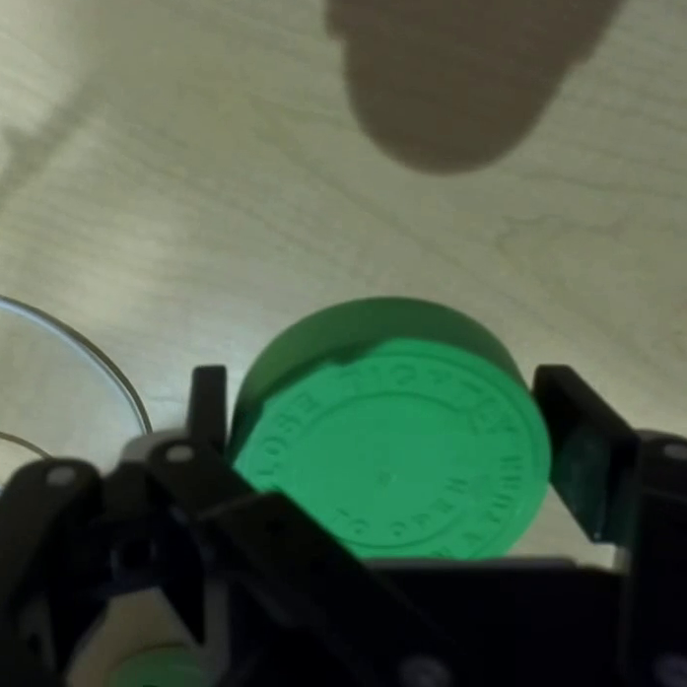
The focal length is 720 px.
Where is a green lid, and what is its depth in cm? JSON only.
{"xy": [389, 427], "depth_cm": 15.0}
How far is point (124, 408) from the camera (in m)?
0.310
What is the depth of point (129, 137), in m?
0.267
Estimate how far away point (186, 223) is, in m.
0.277
